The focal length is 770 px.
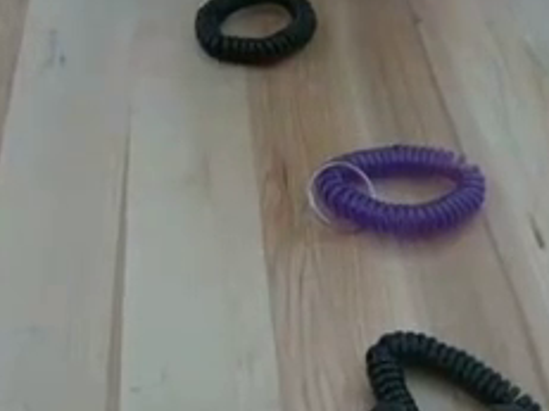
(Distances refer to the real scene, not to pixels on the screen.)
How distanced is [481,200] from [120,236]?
12.0cm

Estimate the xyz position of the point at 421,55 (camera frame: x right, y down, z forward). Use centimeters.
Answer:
(6.2, -6.2, 32.9)

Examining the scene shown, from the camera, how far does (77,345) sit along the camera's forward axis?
226 mm

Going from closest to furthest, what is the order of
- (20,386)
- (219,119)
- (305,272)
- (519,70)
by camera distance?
(20,386) < (305,272) < (219,119) < (519,70)

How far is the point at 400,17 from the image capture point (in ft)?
1.147

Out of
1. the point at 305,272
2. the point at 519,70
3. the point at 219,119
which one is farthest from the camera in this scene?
the point at 519,70

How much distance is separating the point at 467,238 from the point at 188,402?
107 millimetres

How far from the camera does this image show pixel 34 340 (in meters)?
0.228

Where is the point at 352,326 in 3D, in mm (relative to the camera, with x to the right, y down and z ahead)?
(24, 36, 230)

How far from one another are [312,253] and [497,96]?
0.114 metres

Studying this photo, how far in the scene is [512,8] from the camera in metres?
0.356

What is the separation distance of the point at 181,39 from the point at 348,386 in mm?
177

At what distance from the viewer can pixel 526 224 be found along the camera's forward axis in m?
0.260

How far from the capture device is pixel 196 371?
0.219 meters

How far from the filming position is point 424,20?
1.143 feet

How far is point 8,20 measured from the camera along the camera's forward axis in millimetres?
342

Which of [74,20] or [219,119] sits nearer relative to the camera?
[219,119]

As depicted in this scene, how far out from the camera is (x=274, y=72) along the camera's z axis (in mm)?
319

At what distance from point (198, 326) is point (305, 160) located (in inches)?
3.17

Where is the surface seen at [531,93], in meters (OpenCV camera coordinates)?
(0.104, -0.045, 0.312)

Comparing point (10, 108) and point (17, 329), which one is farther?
point (10, 108)

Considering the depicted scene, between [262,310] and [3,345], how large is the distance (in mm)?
73
